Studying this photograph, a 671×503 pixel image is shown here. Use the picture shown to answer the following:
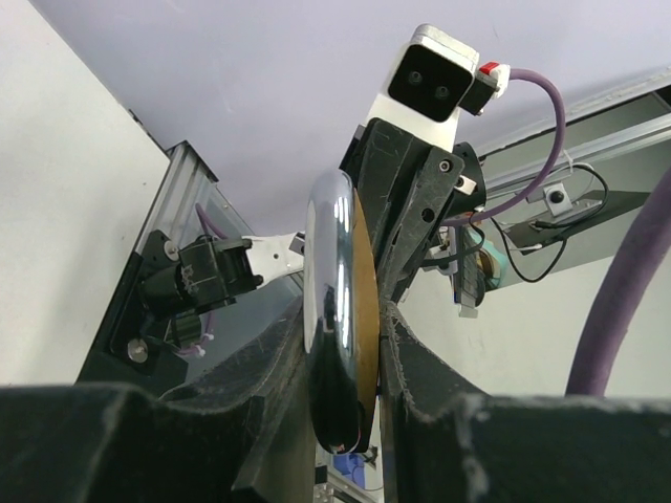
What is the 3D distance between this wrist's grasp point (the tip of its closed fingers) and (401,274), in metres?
0.096

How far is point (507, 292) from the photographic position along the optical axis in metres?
2.745

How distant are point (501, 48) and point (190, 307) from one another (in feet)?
2.082

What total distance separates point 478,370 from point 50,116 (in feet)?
8.039

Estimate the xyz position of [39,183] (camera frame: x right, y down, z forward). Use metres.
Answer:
(-0.318, -0.073, 0.506)

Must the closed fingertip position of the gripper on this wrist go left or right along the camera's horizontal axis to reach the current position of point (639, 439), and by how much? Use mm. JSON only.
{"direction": "right", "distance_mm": 17}

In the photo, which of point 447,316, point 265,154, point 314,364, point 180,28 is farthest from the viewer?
point 447,316

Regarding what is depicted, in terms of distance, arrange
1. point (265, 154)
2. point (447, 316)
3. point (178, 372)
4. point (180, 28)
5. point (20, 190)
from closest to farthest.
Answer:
point (20, 190) < point (178, 372) < point (180, 28) < point (265, 154) < point (447, 316)

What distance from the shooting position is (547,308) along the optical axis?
2.579m

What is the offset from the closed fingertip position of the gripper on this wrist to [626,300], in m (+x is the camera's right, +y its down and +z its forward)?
(0.049, -0.010, -0.070)

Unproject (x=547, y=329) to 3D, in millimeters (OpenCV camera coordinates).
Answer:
(1215, 446, 2508)

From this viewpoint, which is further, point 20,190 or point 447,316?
point 447,316

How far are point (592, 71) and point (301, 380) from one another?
0.909 meters

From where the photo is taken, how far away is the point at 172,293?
55.9 centimetres

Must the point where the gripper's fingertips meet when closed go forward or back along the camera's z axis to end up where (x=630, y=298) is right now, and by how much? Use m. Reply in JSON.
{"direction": "back", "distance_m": 0.070}

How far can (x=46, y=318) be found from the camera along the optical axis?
463 millimetres

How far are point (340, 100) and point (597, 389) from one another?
73.5cm

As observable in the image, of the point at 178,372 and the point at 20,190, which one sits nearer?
the point at 20,190

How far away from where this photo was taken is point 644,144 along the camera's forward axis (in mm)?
732

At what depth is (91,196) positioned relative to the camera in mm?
569

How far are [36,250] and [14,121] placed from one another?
147mm

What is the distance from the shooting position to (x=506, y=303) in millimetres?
2712

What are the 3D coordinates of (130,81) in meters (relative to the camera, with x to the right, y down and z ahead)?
(-0.313, -0.261, 0.714)

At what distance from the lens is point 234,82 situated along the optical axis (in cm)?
72.8

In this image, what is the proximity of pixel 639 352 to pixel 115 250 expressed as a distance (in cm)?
251.4

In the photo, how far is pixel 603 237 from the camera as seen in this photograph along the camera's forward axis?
109.49 inches

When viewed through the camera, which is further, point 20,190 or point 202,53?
point 202,53
